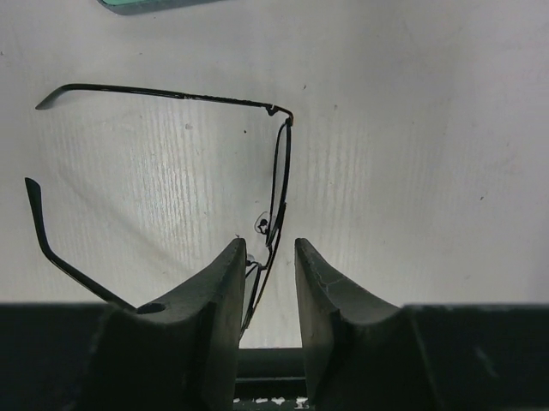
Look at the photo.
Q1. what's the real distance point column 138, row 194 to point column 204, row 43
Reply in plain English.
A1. Going straight from point column 138, row 194 to point column 204, row 43 covers 96 mm.

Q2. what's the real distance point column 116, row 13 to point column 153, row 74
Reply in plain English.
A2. The vector from point column 116, row 13 to point column 153, row 74 has a length of 35 mm.

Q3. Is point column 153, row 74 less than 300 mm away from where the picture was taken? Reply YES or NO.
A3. YES.

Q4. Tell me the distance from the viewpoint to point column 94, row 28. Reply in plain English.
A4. Point column 94, row 28 lies at roughly 178 mm from the camera.

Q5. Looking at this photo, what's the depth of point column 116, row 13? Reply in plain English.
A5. Point column 116, row 13 lies at roughly 176 mm from the camera.

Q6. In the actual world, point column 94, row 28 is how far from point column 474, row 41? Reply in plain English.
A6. Taking depth into account, point column 94, row 28 and point column 474, row 41 are 207 mm apart.

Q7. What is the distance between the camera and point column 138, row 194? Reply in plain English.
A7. The z-distance from the camera to point column 138, row 194 is 202 mm.

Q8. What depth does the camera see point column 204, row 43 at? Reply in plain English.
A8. Seen from the camera, point column 204, row 43 lies at a depth of 181 mm.

